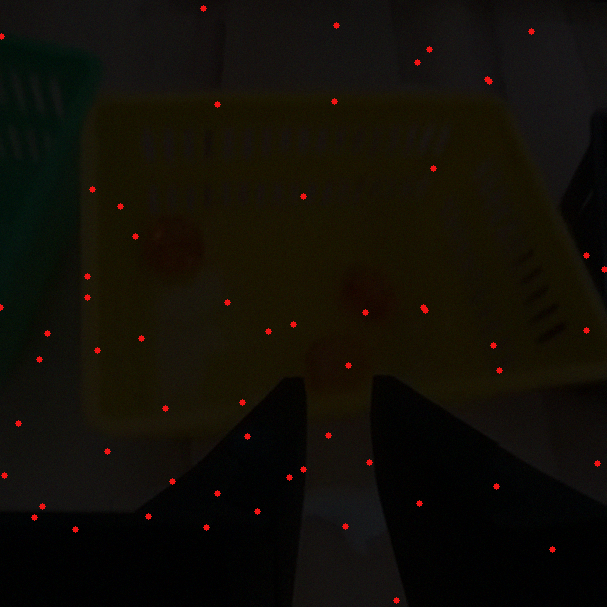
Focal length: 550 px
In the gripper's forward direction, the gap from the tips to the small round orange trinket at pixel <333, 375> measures 79 mm.
